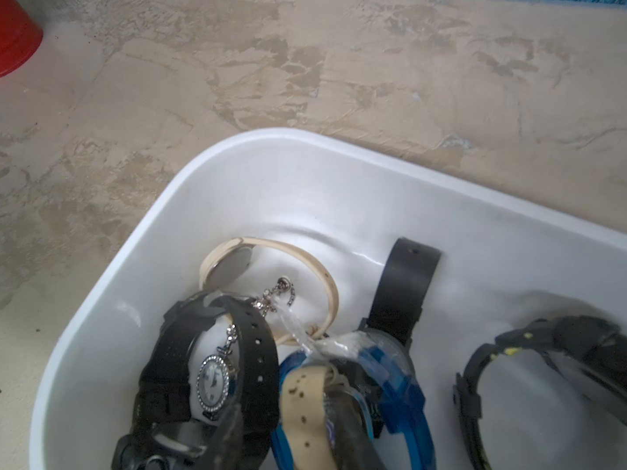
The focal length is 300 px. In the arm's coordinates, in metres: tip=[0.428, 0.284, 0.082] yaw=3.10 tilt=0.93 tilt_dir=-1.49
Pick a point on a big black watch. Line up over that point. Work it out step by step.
Big black watch: pixel (154, 460)
Spot straight below the gripper: (294, 429)
Gap right in the image ≈ -0.053 m
Gap up in the image ≈ -0.010 m
Image right, in the arm's axes = (cos(yaw), sin(yaw)) = (cos(3.10), sin(3.10)) = (-0.999, 0.042)
Image up, in the arm's axes = (-sin(yaw), cos(yaw)) = (-0.042, -0.999)
Move = gap right × image right + gap up × image up = -0.053 × (-0.999, 0.042) + (-0.010) × (-0.042, -0.999) = (0.053, 0.008) m
Goal = tip + move = (0.428, 0.284) + (0.053, 0.008) = (0.481, 0.292) m
Length of the move = √(0.053² + 0.008²) = 0.054 m
Lined up before moving (within 0.02 m)? 0.054 ≥ 0.02, so no
